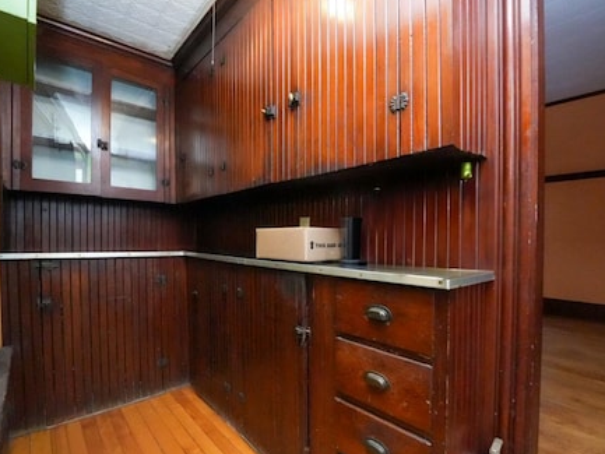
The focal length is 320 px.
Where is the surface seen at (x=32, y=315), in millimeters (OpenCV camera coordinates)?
(-1711, 572, 2086)

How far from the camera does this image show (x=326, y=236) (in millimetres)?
1470

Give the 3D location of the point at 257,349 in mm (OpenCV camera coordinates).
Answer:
(-227, 649, 1643)

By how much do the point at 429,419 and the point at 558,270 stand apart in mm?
4618

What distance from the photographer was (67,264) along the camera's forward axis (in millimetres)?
2218

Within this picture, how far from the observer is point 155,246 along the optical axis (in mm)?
2654

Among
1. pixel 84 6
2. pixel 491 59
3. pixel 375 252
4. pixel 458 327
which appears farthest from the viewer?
pixel 84 6

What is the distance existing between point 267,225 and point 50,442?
5.91 feet

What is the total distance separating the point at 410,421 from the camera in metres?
0.96

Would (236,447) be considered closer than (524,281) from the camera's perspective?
No

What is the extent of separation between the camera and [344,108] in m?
1.30

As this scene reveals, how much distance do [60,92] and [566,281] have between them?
19.1 feet

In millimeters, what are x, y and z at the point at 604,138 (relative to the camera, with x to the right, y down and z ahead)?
(3852, -1104, 3949)

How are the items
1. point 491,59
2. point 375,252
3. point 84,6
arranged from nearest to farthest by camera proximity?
point 491,59 → point 375,252 → point 84,6

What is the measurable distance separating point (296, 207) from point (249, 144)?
445mm

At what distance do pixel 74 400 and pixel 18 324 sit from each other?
2.02 feet

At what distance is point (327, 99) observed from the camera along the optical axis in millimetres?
1381

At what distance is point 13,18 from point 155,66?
1873 millimetres

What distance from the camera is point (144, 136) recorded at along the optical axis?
2.57 m

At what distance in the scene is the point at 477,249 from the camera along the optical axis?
113 cm

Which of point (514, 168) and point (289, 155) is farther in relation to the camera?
point (289, 155)

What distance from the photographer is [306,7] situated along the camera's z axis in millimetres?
1490

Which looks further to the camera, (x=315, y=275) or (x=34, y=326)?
(x=34, y=326)
